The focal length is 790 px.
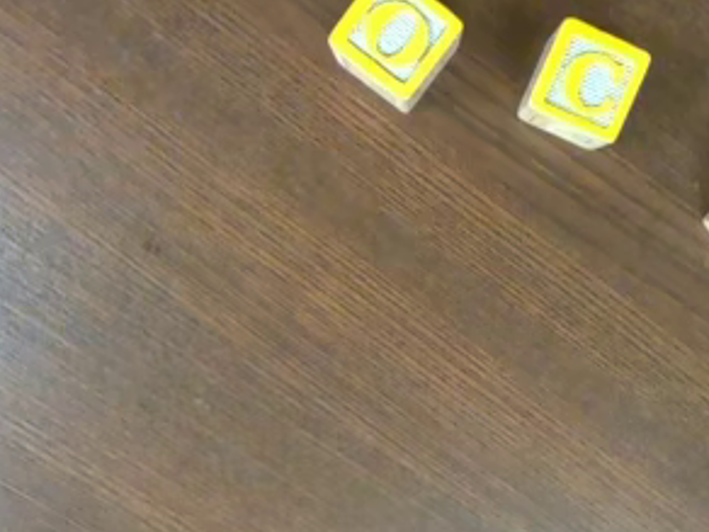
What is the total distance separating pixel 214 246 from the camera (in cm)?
28.4

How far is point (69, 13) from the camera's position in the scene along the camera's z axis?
284 millimetres

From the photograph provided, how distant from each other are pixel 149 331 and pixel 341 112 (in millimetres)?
102

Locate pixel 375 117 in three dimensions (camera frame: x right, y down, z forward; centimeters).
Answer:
(0.8, -5.1, 27.7)

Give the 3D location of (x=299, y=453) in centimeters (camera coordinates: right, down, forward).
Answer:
(-1.9, 6.8, 28.5)

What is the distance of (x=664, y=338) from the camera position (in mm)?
272

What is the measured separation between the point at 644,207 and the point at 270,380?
0.146 metres

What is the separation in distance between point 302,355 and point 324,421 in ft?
0.082

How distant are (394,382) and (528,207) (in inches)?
3.07

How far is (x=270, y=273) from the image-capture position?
28.2 cm

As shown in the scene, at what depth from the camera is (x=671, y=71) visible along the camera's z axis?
10.54 inches

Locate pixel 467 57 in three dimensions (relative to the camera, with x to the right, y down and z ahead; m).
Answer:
(0.039, -0.071, 0.273)

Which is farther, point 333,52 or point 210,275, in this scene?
point 210,275

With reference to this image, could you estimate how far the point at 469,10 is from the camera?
0.895 ft

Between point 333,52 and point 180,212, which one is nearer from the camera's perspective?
point 333,52

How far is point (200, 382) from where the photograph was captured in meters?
0.287

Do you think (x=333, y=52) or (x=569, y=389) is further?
(x=569, y=389)

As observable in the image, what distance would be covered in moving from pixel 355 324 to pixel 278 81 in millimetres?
87

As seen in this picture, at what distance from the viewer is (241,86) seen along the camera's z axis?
280mm

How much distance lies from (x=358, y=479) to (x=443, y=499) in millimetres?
32

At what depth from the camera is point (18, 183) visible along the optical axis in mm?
288
